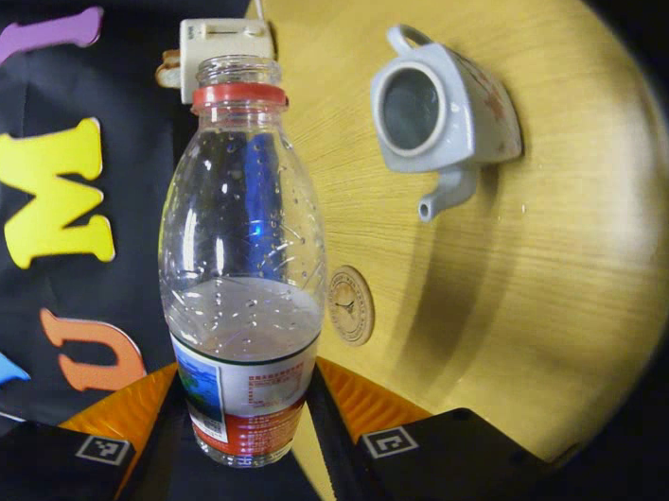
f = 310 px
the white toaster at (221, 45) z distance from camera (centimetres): 30.7
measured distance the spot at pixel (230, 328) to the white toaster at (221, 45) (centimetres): 42.7
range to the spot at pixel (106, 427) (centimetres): 6.4
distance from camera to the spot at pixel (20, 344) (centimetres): 42.3
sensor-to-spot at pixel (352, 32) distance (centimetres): 20.7
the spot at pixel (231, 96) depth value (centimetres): 7.9
